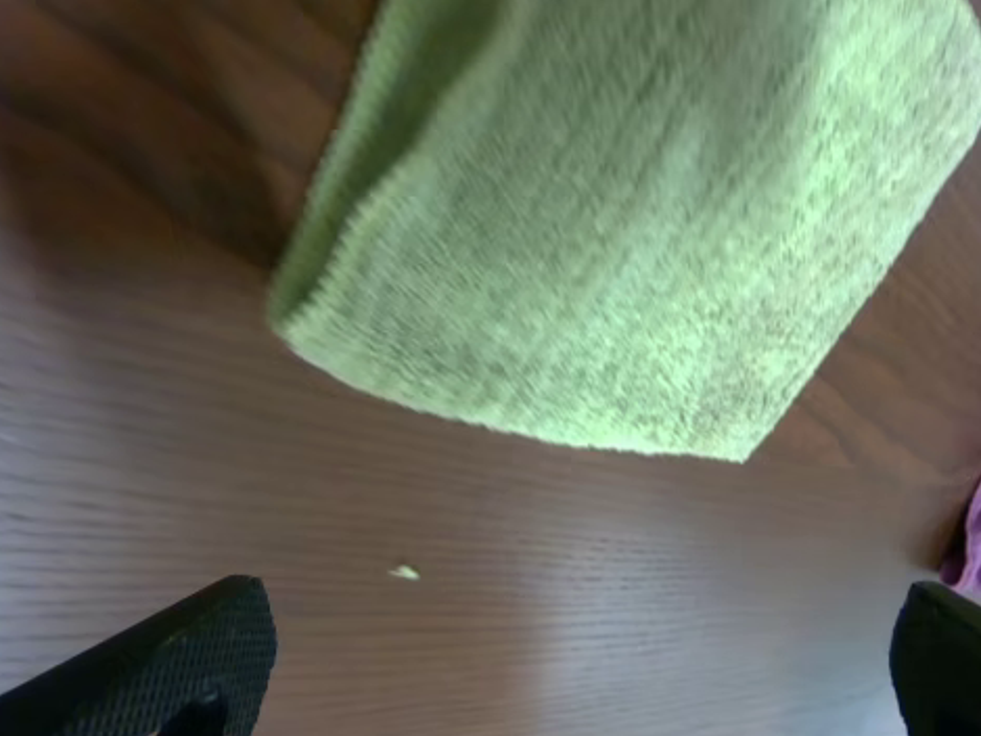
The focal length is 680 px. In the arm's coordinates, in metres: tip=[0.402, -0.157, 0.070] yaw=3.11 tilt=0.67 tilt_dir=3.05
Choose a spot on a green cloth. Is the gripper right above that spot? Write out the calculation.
Green cloth: at (628, 180)
Going straight down, the gripper lands at: (343, 387)
Error right in the image ≈ 0.052 m
Error up in the image ≈ 0.045 m
Image right, in the arm's axes = (cos(yaw), sin(yaw)) = (cos(3.11), sin(3.11)) = (-1.000, 0.032)
Image up, in the arm's axes = (-sin(yaw), cos(yaw)) = (-0.032, -1.000)
Move = error right × image right + error up × image up = 0.052 × (-1.000, 0.032) + 0.045 × (-0.032, -1.000) = (-0.053, -0.043) m
Goal = tip + move = (0.402, -0.157) + (-0.053, -0.043) = (0.349, -0.200) m
Distance to move = √((-0.053)² + (-0.043)²) = 0.068 m
Lined up (within 0.02 m)? 0.068 ≥ 0.02, so no
